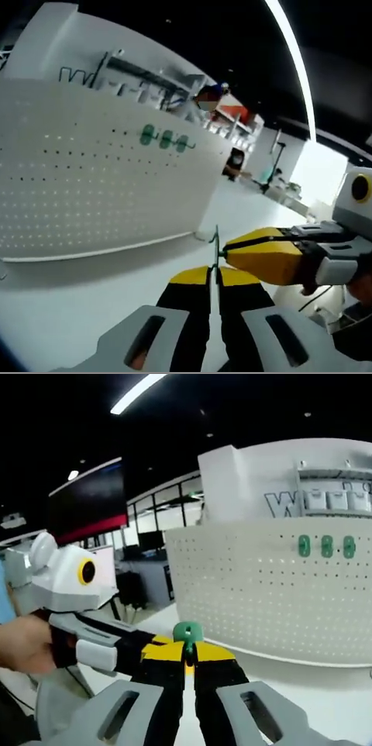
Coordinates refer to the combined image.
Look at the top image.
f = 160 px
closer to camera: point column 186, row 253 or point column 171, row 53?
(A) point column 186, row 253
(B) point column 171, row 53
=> A
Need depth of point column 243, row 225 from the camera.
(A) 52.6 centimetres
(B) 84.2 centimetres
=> B
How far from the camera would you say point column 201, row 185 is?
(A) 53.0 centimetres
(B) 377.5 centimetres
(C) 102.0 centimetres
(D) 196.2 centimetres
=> A
